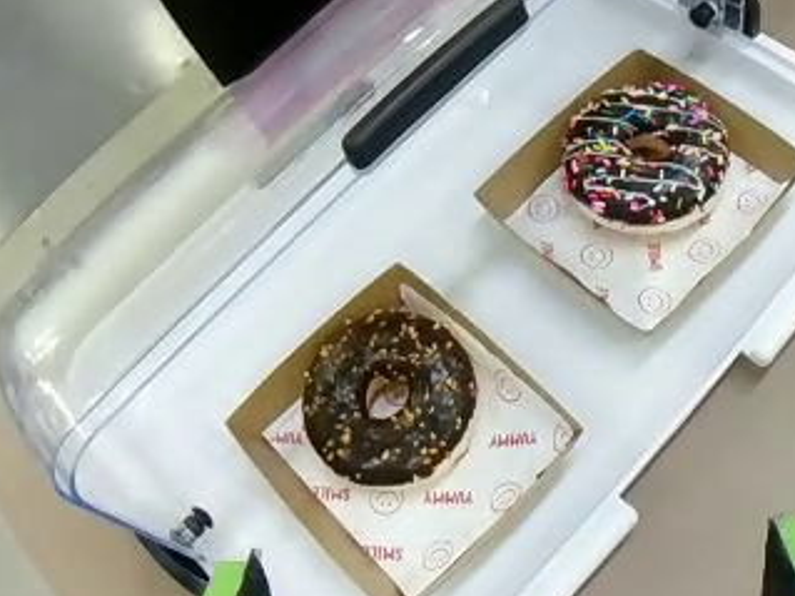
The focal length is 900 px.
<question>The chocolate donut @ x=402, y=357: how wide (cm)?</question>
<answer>9.1 cm</answer>
